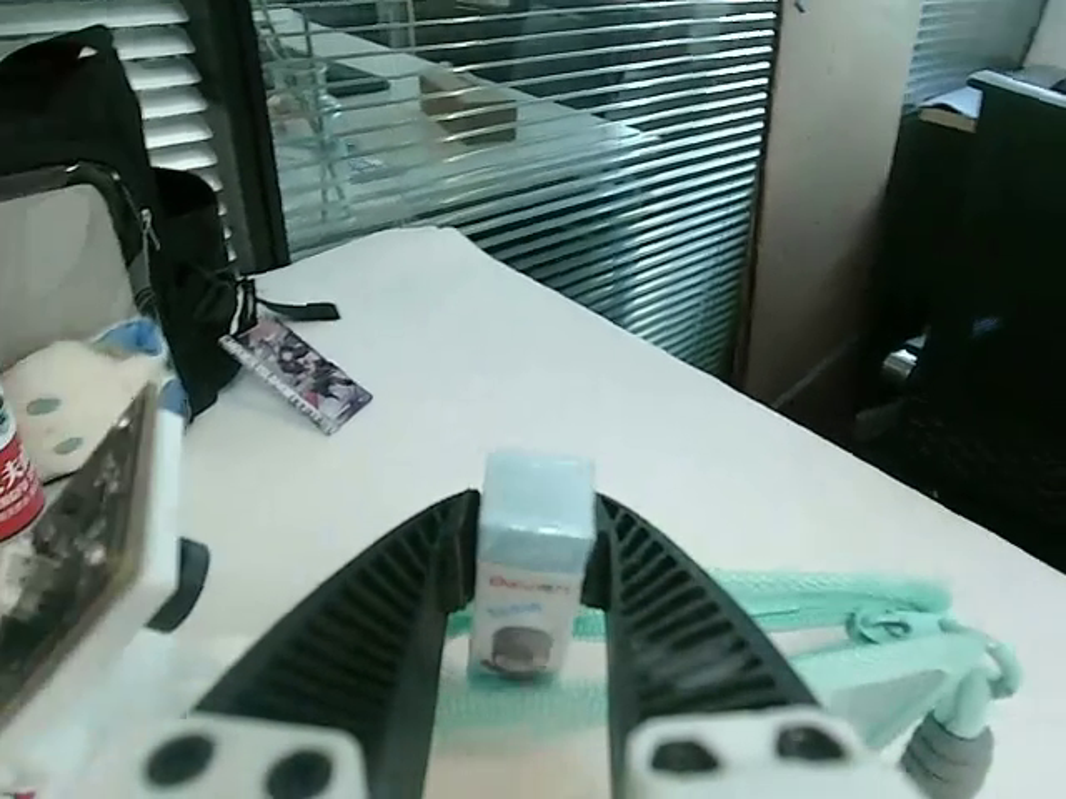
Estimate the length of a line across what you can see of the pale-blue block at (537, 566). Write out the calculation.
Actual span ≈ 1.8 cm
Edges: (477, 560), (583, 571)
Span in pixels = √((583 - 477)² + (571 - 560)²) = 107 px
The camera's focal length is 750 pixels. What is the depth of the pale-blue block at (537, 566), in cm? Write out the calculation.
Distance = focal length × actual span / span in pixels = 750 × 1.8 / 107 = 12.6 cm
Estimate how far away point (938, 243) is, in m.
1.440
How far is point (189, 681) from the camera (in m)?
0.353
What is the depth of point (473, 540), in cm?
13.0
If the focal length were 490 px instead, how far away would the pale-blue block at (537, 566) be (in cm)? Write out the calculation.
Distance = focal length × actual span / span in pixels = 490 × 1.8 / 107 = 8.2 cm
